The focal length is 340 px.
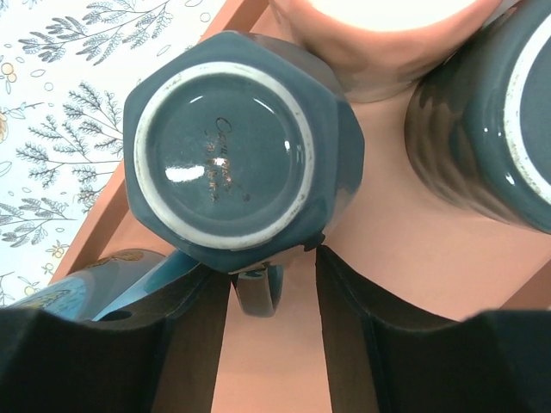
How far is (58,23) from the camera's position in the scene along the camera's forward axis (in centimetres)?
21.7

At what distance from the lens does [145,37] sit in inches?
8.31

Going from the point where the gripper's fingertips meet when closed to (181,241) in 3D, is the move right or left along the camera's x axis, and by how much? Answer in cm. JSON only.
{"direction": "left", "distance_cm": 2.4}

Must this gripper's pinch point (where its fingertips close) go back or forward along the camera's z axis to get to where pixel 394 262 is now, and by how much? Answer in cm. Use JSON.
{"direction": "forward", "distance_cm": 4.7}

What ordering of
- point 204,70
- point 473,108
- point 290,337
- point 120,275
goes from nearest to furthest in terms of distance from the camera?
point 204,70 → point 473,108 → point 120,275 → point 290,337

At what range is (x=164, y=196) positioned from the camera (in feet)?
0.29

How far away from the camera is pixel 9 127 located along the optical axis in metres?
0.23

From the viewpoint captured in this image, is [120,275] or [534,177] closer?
[534,177]

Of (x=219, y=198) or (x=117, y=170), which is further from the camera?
(x=117, y=170)

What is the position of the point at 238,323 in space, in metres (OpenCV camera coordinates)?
(-0.024, 0.072, 0.216)

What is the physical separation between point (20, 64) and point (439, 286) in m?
0.30

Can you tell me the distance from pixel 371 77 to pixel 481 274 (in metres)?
0.13

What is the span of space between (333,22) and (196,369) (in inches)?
4.06

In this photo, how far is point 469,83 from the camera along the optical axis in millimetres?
108

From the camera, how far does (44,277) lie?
24.9cm

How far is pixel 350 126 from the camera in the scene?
9.3cm

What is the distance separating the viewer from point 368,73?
121 millimetres

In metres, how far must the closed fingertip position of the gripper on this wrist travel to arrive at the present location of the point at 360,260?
0.07

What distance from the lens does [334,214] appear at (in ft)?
0.30

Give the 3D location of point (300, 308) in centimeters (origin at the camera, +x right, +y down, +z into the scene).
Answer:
(1.5, 6.1, 20.9)

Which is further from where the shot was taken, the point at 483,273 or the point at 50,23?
the point at 50,23

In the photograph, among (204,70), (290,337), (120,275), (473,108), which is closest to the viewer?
(204,70)

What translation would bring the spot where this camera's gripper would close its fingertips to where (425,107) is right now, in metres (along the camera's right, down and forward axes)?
(0.068, -0.065, 0.001)

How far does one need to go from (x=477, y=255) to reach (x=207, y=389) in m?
0.16

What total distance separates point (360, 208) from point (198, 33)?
0.475ft

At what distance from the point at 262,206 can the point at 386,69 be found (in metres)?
0.07

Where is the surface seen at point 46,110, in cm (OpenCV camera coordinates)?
(-15.6, -6.8, 22.8)
